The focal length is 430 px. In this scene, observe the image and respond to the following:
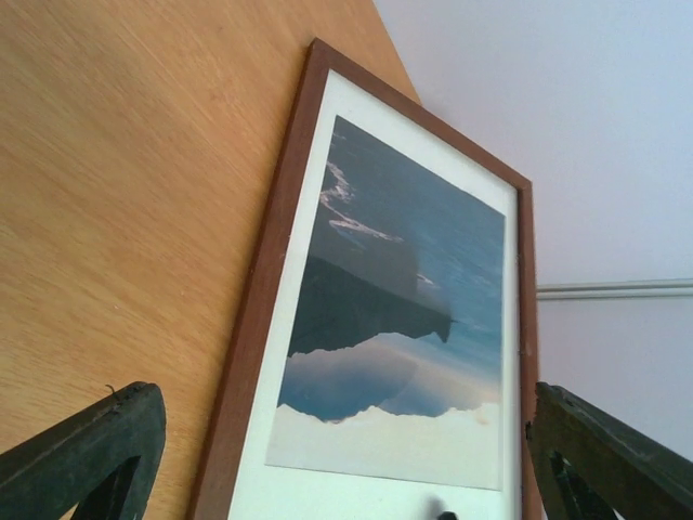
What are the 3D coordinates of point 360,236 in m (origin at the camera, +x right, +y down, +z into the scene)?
(0.016, -0.019, 0.394)

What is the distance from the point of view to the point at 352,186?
40.2cm

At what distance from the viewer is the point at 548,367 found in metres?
0.883

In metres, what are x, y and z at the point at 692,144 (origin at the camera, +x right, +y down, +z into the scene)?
(0.494, -0.158, 0.594)

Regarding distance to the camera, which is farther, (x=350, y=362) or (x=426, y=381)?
(x=426, y=381)

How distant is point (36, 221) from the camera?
20.7 cm

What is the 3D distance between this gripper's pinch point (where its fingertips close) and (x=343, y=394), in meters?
0.264

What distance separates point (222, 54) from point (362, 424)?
0.312 metres

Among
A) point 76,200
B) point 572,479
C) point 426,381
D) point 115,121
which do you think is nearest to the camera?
point 572,479

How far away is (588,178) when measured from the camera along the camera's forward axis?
0.694m

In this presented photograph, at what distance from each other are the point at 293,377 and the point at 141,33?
0.256 metres

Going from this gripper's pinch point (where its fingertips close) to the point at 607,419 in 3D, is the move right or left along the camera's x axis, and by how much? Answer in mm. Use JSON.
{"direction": "right", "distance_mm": 46}

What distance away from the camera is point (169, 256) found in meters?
0.266

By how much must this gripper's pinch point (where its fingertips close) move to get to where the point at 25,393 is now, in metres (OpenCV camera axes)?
(-0.150, 0.030, 0.102)

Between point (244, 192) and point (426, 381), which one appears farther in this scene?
point (426, 381)

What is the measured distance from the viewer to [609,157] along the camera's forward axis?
64.9cm

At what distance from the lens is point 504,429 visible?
0.448 meters

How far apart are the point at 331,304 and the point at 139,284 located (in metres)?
0.158

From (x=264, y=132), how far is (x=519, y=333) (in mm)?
366

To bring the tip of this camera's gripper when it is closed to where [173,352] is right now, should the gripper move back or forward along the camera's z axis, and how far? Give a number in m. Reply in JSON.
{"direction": "forward", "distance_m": 0.168}

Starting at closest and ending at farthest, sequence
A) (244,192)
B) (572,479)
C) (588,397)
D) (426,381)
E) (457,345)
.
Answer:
(572,479) < (244,192) < (426,381) < (457,345) < (588,397)

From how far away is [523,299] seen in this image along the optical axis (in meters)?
0.514

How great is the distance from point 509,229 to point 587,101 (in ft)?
0.743

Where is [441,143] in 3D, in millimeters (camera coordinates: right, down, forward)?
(116, -133, 498)

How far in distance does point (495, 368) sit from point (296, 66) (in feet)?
1.223

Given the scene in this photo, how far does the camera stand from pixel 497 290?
49.5cm
